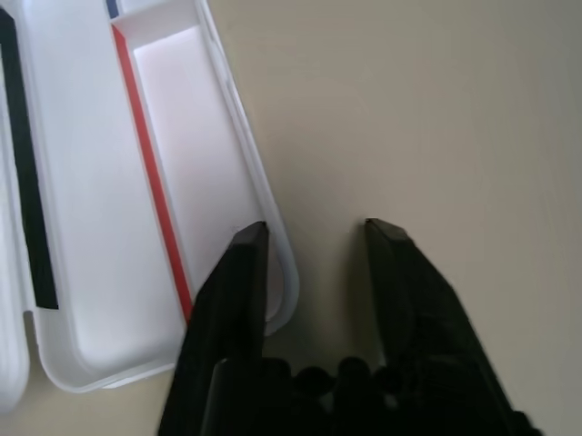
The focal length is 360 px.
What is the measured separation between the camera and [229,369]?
64 mm

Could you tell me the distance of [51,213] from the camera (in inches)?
5.02

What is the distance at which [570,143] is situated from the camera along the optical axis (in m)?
0.13

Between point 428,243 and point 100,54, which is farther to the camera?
point 100,54

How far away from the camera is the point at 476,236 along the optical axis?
12.2 centimetres

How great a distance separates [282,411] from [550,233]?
112 millimetres

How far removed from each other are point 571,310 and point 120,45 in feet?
0.65

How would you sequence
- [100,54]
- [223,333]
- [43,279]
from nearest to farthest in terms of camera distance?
[223,333], [43,279], [100,54]

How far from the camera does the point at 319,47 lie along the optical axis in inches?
5.58

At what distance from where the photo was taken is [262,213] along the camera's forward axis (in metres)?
0.13

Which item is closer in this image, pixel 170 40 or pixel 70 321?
pixel 70 321

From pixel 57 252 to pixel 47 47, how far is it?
95mm

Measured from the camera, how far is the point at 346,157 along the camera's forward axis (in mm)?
132

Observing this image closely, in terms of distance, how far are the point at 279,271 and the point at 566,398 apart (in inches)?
3.85

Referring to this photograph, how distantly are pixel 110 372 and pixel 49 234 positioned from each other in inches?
2.07

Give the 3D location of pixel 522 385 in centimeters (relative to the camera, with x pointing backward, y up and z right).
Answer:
(-11.0, -5.3, 7.2)

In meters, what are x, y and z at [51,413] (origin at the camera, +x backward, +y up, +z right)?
(-0.124, -0.070, -0.085)

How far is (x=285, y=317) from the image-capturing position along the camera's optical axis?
12.2cm

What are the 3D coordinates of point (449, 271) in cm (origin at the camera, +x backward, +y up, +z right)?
(-12.0, -1.8, 5.3)

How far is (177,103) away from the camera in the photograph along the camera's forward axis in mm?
147

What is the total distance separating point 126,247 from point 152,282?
0.01 meters

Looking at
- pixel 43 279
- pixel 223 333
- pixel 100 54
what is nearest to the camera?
pixel 223 333

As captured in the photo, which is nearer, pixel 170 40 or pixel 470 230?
pixel 470 230
